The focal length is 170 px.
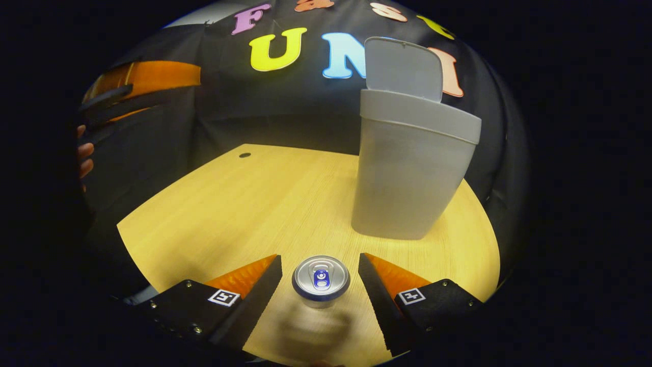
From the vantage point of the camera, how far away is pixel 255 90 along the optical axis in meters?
0.565

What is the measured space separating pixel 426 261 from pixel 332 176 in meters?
0.357

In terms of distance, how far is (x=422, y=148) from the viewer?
171 mm

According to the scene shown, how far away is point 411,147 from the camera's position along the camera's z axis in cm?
17.5

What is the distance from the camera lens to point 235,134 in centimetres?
70.8

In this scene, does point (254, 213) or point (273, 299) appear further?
point (254, 213)

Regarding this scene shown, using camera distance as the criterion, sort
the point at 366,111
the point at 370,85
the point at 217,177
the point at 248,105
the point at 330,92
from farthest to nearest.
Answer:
the point at 248,105 > the point at 330,92 > the point at 217,177 > the point at 370,85 > the point at 366,111

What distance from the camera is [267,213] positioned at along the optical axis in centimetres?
34.3

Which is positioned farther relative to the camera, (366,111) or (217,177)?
(217,177)

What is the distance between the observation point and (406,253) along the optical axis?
0.250 m

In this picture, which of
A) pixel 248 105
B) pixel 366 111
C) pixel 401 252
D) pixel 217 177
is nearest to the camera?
pixel 366 111

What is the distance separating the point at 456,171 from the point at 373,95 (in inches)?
6.41

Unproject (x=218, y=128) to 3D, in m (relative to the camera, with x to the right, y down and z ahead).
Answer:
(-0.557, -0.357, 0.689)

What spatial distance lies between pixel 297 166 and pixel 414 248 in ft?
1.407

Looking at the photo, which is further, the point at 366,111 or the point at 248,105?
the point at 248,105

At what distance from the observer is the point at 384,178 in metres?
0.216

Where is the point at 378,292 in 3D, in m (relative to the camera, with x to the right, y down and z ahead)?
(0.038, 0.079, 0.083)

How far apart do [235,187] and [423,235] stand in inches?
19.31

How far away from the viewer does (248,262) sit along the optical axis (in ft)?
0.768

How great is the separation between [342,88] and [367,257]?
0.641 meters

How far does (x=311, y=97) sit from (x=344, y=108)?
0.144m

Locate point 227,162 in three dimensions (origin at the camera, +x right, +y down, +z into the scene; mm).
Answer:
(-375, -113, 565)

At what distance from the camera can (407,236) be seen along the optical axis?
0.887 feet
